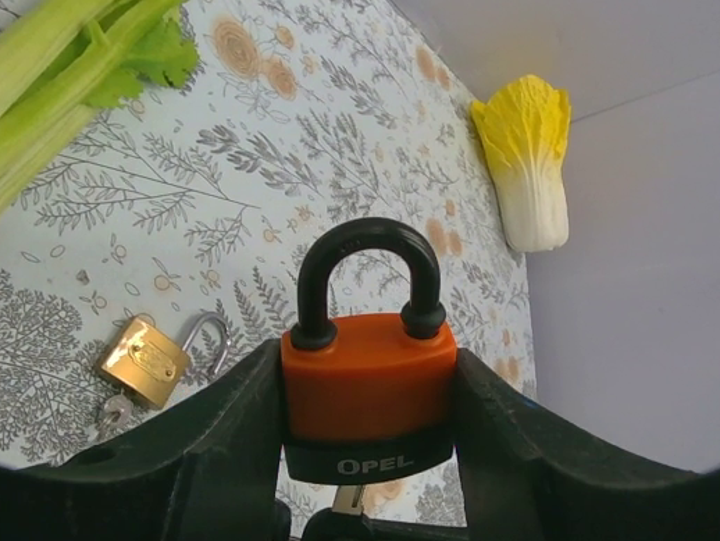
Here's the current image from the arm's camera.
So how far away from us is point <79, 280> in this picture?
254 mm.
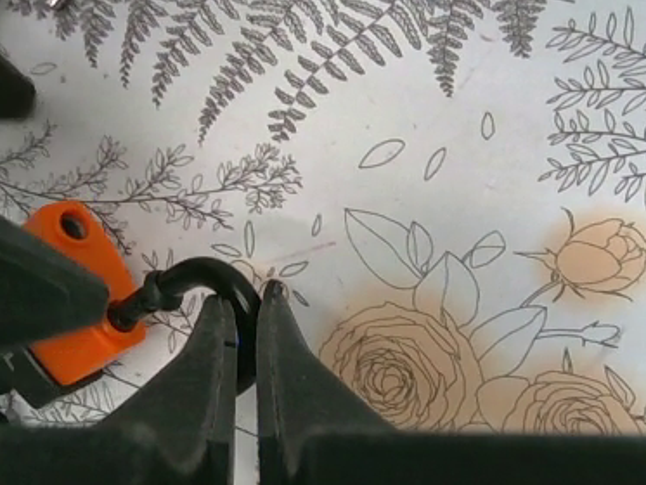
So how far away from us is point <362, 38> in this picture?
175 mm.
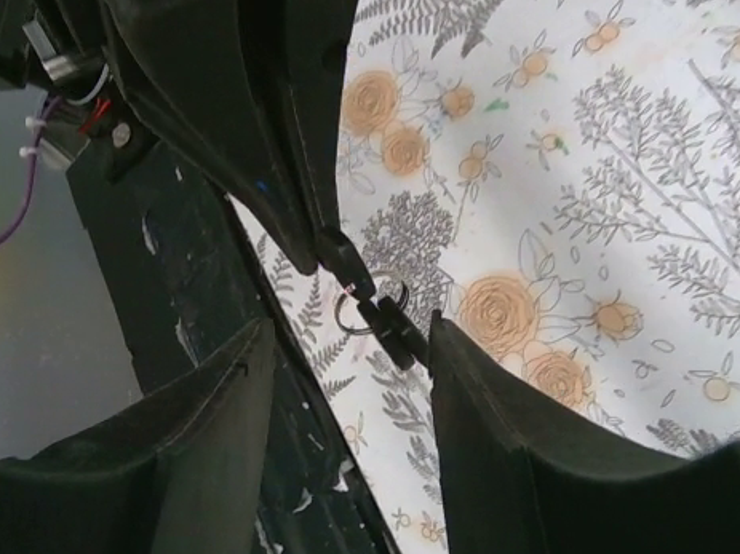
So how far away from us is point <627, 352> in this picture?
276 mm.
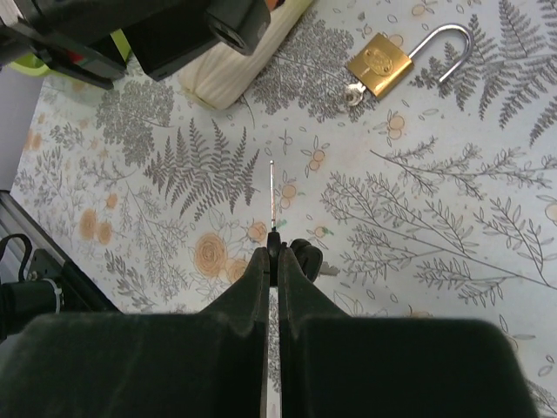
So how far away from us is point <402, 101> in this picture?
233 mm.
